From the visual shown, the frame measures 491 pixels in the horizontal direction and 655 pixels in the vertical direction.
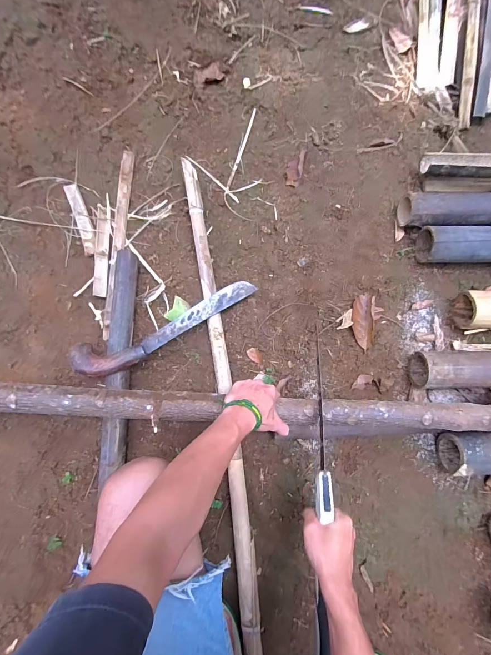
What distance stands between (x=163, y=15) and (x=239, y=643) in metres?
1.42

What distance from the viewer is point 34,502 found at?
0.60 m

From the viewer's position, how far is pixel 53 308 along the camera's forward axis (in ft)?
2.25

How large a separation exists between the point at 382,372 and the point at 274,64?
0.80m

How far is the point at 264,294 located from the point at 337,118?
49.9 cm

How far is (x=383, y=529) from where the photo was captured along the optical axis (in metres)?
0.58

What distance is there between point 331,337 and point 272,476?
0.32 metres

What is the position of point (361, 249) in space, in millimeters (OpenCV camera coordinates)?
(264, -166, 717)

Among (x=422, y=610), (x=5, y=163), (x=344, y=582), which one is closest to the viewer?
(x=344, y=582)

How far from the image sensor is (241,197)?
766 mm

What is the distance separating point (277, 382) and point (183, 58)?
831 millimetres

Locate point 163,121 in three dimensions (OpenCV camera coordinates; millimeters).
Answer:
(-191, -479, 818)

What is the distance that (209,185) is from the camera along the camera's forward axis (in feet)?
2.52

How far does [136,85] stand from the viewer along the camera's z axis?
843 mm

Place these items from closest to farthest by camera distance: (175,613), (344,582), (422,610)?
(175,613)
(344,582)
(422,610)

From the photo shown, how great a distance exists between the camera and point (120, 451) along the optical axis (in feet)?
1.96

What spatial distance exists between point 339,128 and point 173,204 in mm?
453

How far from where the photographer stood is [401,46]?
90.1 centimetres

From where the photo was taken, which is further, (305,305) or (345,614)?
(305,305)

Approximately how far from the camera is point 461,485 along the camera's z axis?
592 millimetres

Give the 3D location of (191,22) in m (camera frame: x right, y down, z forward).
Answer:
(-0.129, -0.741, 0.876)

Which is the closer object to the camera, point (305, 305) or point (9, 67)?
point (305, 305)
